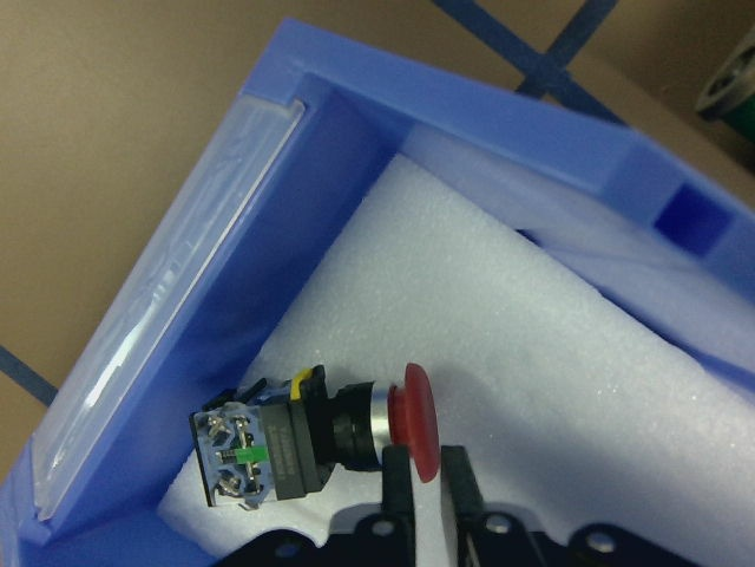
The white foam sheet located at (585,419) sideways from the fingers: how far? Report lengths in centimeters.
6.2 cm to the right
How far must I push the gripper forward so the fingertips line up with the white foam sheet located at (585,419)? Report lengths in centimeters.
4.0 cm
